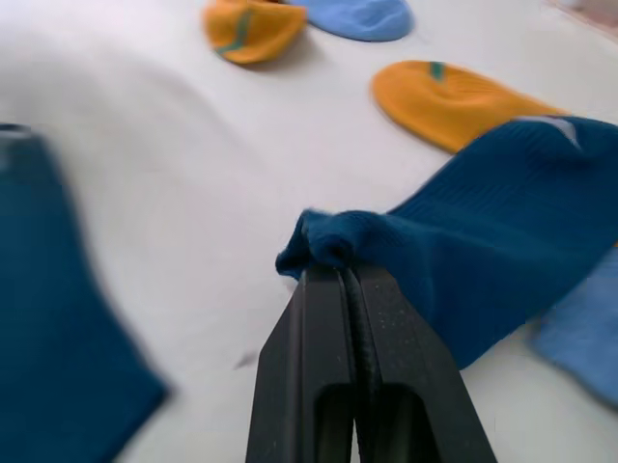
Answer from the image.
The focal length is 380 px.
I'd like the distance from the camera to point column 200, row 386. 13.1 centimetres
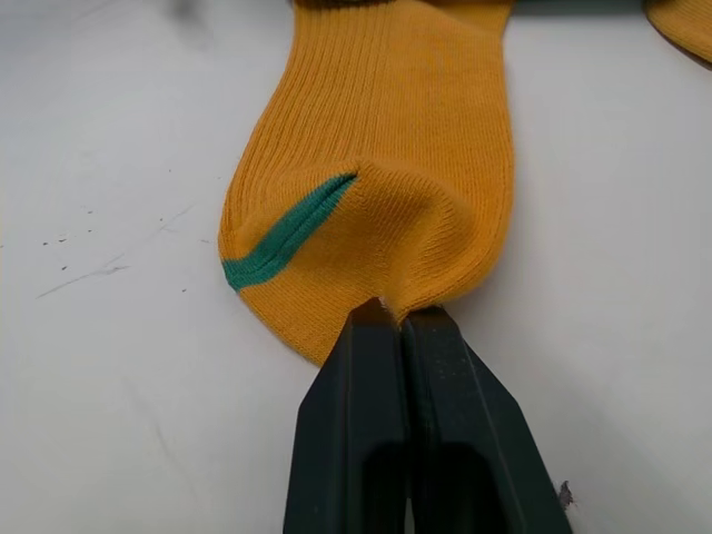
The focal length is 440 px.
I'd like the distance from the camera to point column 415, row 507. 6.4 centimetres
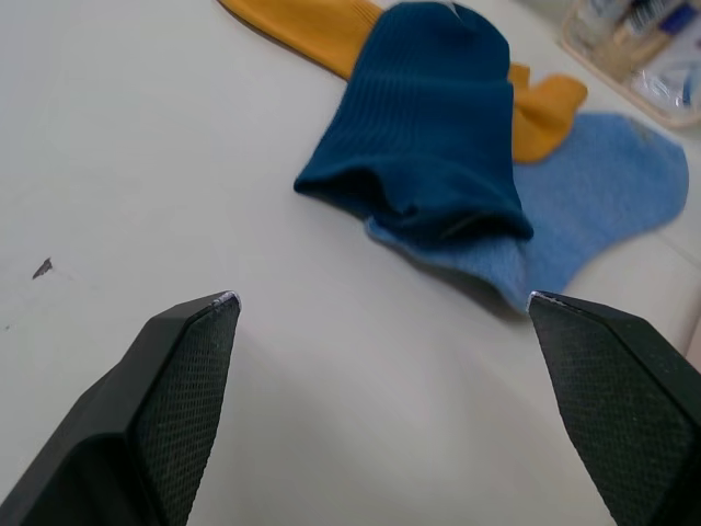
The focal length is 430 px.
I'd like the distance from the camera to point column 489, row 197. 15.3 centimetres
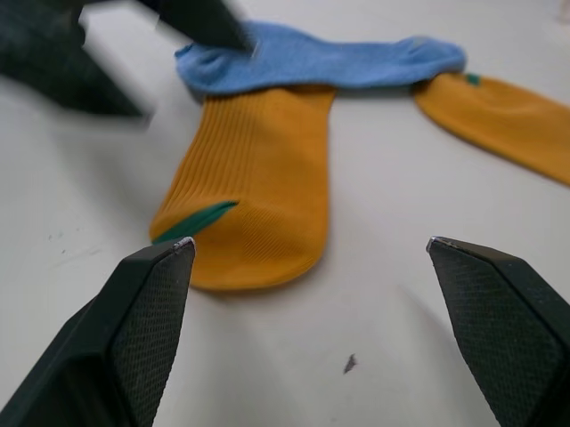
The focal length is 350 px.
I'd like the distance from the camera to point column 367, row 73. 24.1 centimetres
